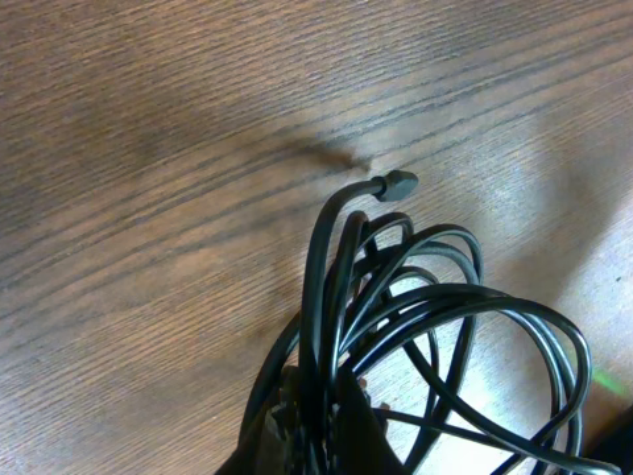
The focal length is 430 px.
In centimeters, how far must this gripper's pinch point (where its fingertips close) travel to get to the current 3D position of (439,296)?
6.4

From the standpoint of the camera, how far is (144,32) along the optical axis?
0.433 feet

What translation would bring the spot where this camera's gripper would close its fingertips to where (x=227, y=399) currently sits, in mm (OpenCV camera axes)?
(-40, 37, 92)

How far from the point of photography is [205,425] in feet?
0.612

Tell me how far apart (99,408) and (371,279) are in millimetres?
116

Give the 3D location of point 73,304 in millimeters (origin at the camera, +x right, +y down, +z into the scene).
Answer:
(-83, 23, 148)

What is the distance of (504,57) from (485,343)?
6.22 inches

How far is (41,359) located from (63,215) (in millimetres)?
53

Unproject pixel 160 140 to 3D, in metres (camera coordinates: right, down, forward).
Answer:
(-0.052, -0.032, 0.143)

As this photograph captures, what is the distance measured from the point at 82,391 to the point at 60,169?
82 millimetres

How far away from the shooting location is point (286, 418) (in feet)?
0.230

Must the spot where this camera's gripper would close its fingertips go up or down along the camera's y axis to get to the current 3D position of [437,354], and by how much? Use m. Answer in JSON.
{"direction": "down", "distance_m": 0.028}

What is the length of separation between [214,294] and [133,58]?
87mm

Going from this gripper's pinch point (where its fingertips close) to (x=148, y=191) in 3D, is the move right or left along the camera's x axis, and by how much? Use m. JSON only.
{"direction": "left", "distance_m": 0.058}

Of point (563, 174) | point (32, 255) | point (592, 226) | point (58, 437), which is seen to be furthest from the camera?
point (592, 226)

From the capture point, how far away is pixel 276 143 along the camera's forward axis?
160 mm

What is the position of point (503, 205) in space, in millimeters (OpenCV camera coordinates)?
(97, -17, 220)

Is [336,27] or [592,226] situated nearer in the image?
[336,27]

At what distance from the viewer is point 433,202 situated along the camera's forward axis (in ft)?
0.655

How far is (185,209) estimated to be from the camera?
15.4 centimetres

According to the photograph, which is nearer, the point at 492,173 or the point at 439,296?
the point at 439,296

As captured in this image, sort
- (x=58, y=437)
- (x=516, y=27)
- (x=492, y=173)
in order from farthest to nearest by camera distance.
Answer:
1. (x=492, y=173)
2. (x=516, y=27)
3. (x=58, y=437)

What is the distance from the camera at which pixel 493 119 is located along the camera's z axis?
199 mm

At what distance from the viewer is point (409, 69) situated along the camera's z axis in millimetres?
173

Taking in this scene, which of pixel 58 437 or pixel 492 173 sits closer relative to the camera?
pixel 58 437

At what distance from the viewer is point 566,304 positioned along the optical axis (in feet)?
0.896

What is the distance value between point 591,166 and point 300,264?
0.182 metres
